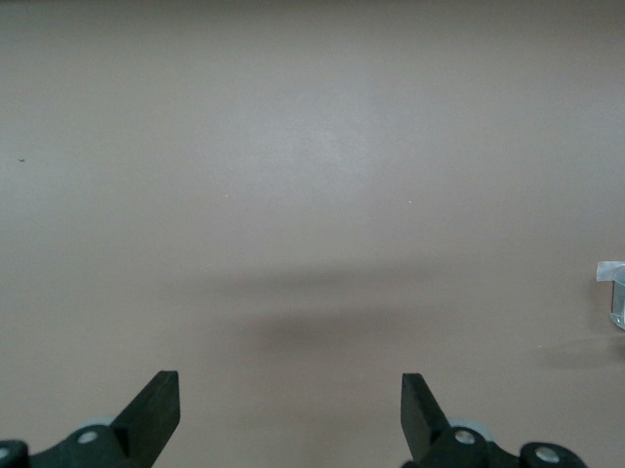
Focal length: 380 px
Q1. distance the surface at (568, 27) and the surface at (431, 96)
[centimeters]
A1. roughly 21.9cm

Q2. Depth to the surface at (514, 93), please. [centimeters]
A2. roughly 55.3cm

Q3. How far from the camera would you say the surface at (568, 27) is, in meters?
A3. roughly 0.544m

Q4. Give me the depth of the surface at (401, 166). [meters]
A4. roughly 0.564m

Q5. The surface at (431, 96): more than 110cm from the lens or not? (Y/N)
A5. N

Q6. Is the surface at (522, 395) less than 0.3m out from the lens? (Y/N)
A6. N

